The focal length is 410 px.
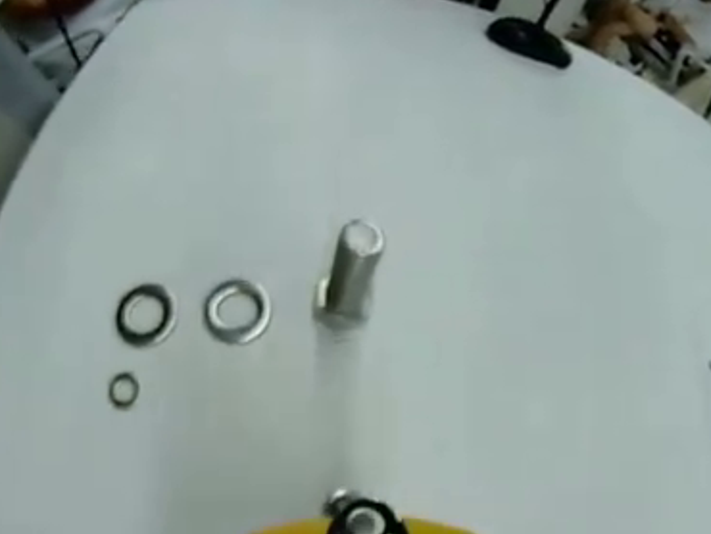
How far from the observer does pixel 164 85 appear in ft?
0.950

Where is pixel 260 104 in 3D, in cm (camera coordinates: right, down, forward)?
(-7.0, -12.5, 28.7)

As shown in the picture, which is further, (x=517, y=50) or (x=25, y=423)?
(x=517, y=50)

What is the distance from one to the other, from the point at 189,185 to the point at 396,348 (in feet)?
0.533

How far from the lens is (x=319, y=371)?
0.654 feet

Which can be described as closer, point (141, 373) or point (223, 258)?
point (141, 373)

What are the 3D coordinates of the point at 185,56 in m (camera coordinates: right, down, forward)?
(-0.149, -0.197, 0.313)

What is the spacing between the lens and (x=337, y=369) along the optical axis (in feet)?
0.660

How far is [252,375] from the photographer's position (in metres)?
0.193

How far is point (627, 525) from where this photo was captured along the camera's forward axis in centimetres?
18.1

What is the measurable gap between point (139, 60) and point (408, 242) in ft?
0.985

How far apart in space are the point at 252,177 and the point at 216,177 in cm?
2.4

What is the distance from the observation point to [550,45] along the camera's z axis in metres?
0.395

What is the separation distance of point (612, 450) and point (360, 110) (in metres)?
0.297

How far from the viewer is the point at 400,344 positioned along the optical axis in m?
0.213

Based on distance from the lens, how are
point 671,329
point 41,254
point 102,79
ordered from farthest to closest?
point 102,79 → point 671,329 → point 41,254

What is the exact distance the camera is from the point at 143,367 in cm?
18.5

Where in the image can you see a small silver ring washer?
(364, 527)
